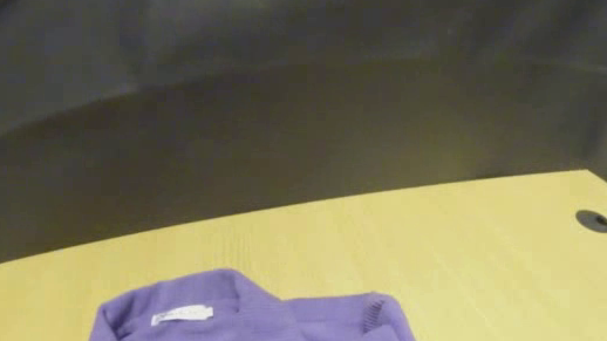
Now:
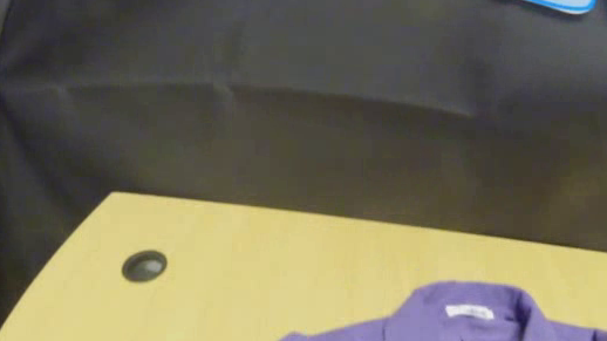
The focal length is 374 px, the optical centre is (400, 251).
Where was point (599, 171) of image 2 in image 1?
[334, 96]
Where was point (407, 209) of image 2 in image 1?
[134, 215]
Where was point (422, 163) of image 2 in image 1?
[120, 160]
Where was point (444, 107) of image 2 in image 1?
[112, 91]
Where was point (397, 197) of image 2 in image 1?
[119, 205]
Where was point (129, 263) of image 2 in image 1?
out of view
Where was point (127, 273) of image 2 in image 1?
out of view
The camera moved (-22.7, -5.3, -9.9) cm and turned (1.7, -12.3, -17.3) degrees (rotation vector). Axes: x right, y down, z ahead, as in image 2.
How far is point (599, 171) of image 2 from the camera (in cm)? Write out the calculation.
Match in image 1: (334, 96)
Lens distortion: too large to triangulate
Depth by eye ≈ 49.0 cm
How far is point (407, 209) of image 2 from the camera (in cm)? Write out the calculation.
Match in image 1: (134, 215)
Lens distortion: too large to triangulate
Depth by eye ≈ 54.6 cm
